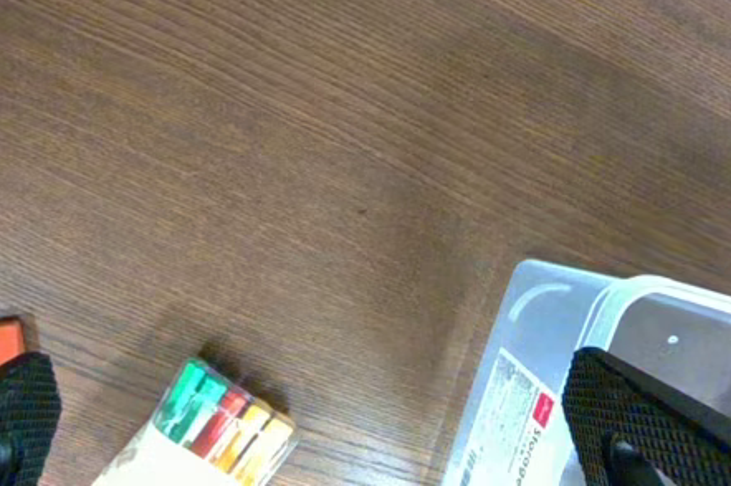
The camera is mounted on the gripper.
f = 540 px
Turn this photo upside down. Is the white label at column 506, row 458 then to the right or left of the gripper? Left.
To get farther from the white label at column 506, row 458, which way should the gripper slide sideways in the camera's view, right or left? Left.
